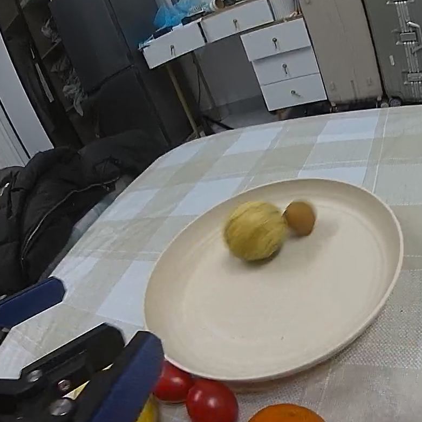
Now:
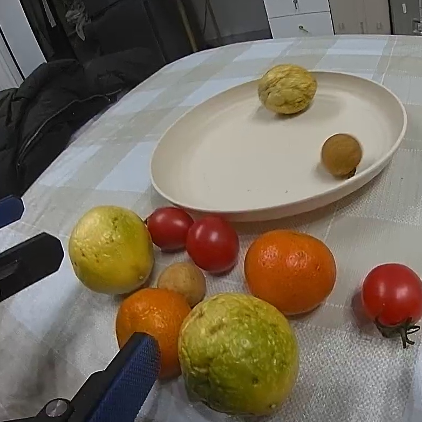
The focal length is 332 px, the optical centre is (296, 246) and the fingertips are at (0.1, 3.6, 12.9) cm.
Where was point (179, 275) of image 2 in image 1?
out of view
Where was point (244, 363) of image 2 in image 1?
out of view
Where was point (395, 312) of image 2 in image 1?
out of view
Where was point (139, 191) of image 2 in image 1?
[137, 325]
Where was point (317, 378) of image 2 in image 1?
out of view
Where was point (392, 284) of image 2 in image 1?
out of view
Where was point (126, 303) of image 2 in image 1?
out of view
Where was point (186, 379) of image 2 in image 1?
out of view
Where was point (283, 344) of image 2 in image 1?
out of view
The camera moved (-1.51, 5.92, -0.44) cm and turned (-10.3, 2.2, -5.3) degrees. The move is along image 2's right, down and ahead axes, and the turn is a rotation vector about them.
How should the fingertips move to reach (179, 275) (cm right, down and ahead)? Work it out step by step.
Same point in image 1: out of view, so can't triangulate
Depth by eye ≈ 17.5 cm
Right of the camera ≈ -6.5 cm
Down from the camera ≈ 1.6 cm
Offset = (right, down, depth) - fingertips = (-6.5, 1.6, 17.5) - (0.1, 3.6, 12.9) = (-6.6, -2.0, 4.6) cm
Would closing now pinch that exact spot? no
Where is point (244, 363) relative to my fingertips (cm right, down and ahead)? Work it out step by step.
Same point in image 1: out of view, so can't triangulate
Depth by eye ≈ 11.4 cm
Right of the camera ≈ -1.9 cm
Down from the camera ≈ 4.2 cm
Offset = (right, down, depth) - fingertips = (-1.9, 4.2, 11.4) - (0.1, 3.6, 12.9) = (-2.0, 0.6, -1.5) cm
Would closing now pinch that exact spot? yes
